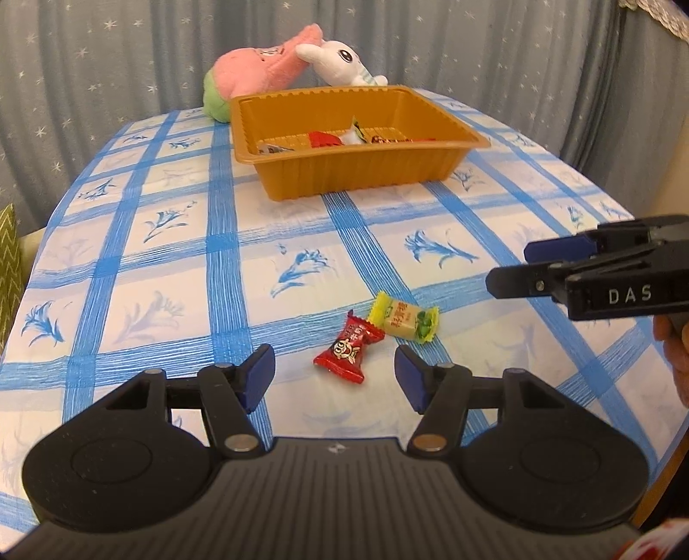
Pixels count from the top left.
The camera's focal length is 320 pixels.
The yellow candy at <405, 321>: more than 14 cm from the lens or not? Yes or no? -> yes
Next, the distance between the yellow candy at <405, 321> and the spot at <442, 156>. A rough figure will do. -> 20 cm
Which one is farther, camera-wise: the white rabbit at <340, 56> or the desk at <129, 267>? -> the white rabbit
How far is it from the desk at <129, 267> over to the white rabbit at <340, 56>? A rough figure will do. -> 45 cm
From the camera, how far is the red candy at <349, 350>? A rough figure will do. -> 18 cm
The red candy at <349, 350> is how far from the spot at <144, 383>? A rough figure will do. -> 12 cm
How far from the spot at <466, 78> is the spot at <521, 63>? A rough figure will do. -> 31 cm
Estimate the distance between the camera and the spot at <466, 78>. A rough figure will do. -> 79 cm
